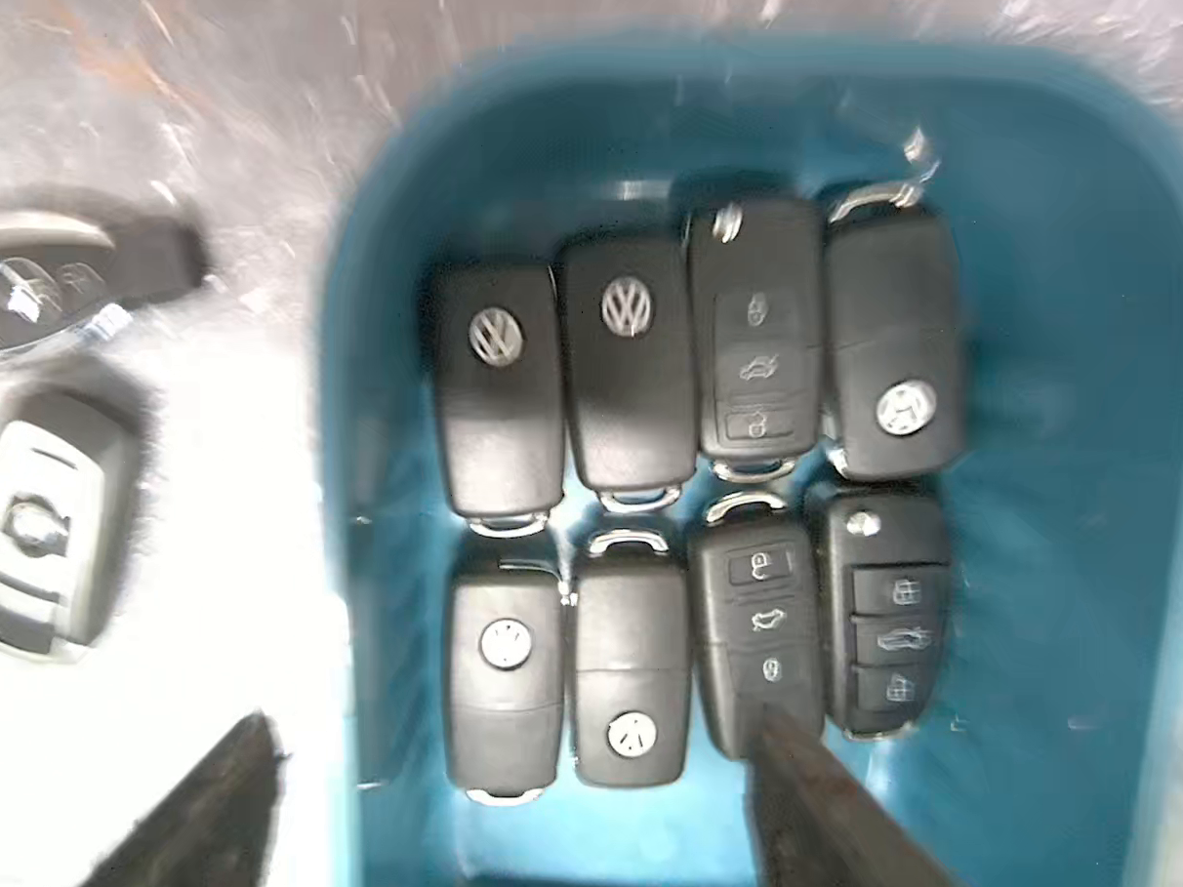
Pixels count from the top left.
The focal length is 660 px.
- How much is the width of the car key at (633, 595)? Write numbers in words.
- Thirty-one millimetres.
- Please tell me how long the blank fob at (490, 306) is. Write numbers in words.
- Sixty millimetres.
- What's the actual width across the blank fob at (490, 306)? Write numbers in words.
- Thirty-two millimetres.
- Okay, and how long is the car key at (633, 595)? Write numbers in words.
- Sixty-nine millimetres.
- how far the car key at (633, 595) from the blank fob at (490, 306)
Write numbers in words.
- Eighty millimetres.
